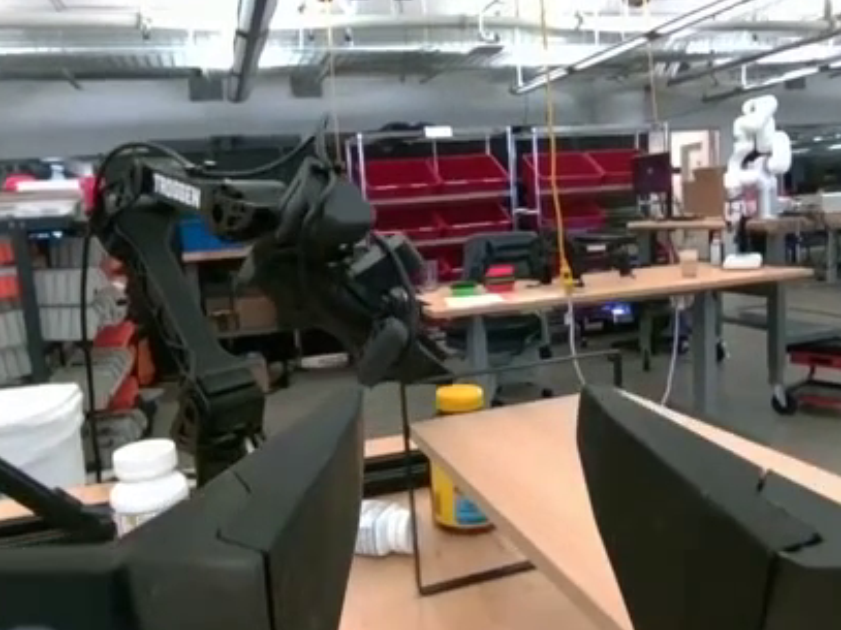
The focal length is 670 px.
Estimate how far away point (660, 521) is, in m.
0.08
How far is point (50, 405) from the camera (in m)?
2.15
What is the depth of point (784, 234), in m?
3.24
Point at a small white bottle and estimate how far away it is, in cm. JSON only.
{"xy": [147, 490], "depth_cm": 54.4}
